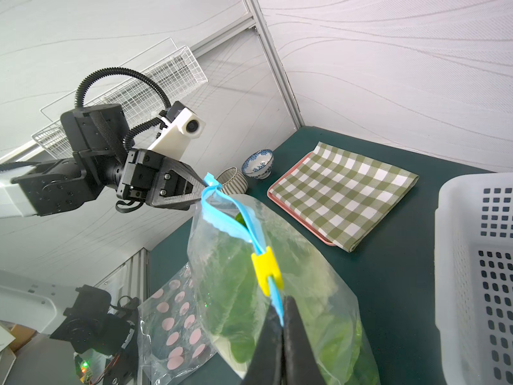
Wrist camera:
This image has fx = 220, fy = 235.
Query: lateral delta fingertips to the white basket @ (x=508, y=218)
(Unit: mm)
Result: right 318
Query: Along the approach direction, how far must the gripper still advance to reach the white basket @ (x=508, y=218)? (Unit: mm) Leave out the unit.
Result: 190
